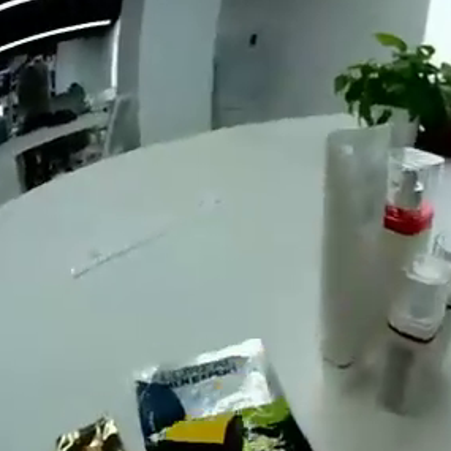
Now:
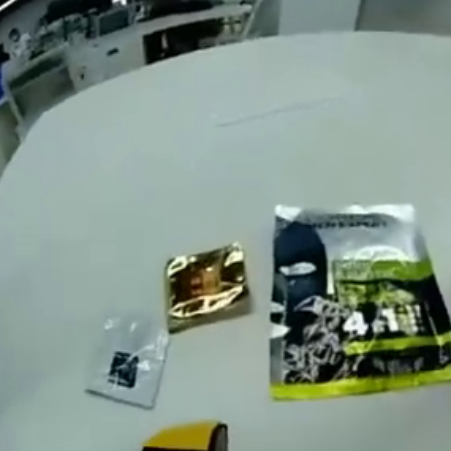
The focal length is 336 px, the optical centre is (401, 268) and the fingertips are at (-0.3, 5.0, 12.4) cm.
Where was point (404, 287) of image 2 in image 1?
[265, 432]
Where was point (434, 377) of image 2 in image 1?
out of view
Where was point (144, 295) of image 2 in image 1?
out of view
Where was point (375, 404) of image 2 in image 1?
out of view
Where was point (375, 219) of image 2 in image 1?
[225, 365]
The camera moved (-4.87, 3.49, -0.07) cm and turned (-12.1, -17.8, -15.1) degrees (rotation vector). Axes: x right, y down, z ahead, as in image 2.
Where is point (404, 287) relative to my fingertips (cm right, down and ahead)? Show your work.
In image 1: (265, 432)
Lens distortion: too large to triangulate
Estimated depth ≈ 23.8 cm
Right of the camera = (x - centre x) * depth / focal length = (404 - 401) * 23.8 / 336 = 0.2 cm
Down from the camera = (y - centre y) * depth / focal length = (287 - 268) * 23.8 / 336 = 1.3 cm
From the fingertips = (right, down, depth) - fingertips = (0.2, 1.3, 23.8) - (-0.3, 5.0, 12.4) = (0.5, -3.7, 11.4) cm
Is that point where the fingertips would close? no
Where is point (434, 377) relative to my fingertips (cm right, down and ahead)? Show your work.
In image 1: out of view, so can't triangulate
Estimated depth ≈ 19.7 cm
Right of the camera ≈ 2.0 cm
Down from the camera ≈ 6.6 cm
From the fingertips = (right, down, depth) - fingertips = (2.0, 6.6, 19.7) - (-0.3, 5.0, 12.4) = (2.3, 1.6, 7.3) cm
Is that point where the fingertips would close? no
